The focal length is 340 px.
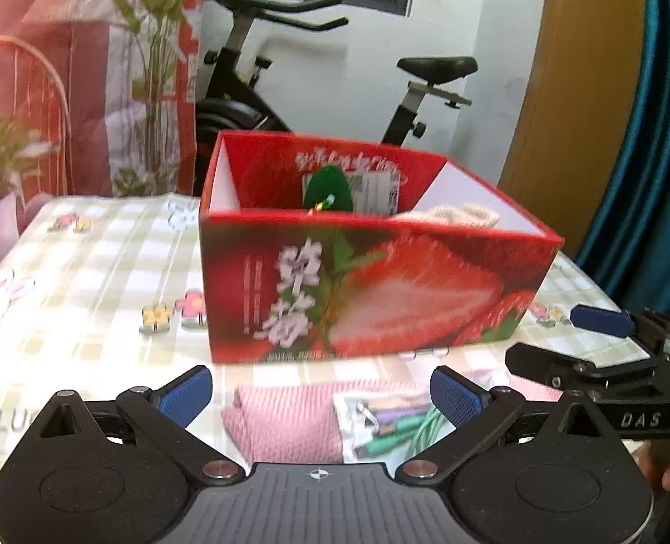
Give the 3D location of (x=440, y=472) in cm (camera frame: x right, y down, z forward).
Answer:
(2.2, 4.0, 5.8)

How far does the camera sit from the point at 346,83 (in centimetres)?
114.8

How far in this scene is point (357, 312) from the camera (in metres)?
0.25

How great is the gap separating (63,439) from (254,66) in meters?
1.10

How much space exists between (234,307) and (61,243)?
0.31 metres

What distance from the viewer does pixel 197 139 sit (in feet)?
3.27

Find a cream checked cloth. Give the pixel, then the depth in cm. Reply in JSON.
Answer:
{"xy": [81, 272], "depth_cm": 29.8}

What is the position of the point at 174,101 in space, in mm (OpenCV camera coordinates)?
(-415, -455, 739)

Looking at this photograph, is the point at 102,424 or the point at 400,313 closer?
the point at 102,424

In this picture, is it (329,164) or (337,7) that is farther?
(337,7)

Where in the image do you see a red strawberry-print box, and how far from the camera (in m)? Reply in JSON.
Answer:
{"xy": [371, 272], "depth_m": 0.227}

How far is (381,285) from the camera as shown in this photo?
23.6cm

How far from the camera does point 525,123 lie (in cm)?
65.7

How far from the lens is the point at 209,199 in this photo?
19.9 cm

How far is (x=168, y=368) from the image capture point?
234 mm

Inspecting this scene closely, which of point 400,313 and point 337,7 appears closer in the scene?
point 400,313

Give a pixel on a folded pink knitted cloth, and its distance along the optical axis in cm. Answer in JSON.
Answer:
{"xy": [288, 424], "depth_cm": 18.9}

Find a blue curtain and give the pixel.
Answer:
[644,164]

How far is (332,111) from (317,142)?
946 millimetres

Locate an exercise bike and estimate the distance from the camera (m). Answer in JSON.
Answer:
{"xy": [237, 86], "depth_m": 0.921}

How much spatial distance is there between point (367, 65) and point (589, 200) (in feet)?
2.94

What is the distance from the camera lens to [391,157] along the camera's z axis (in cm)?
41.7
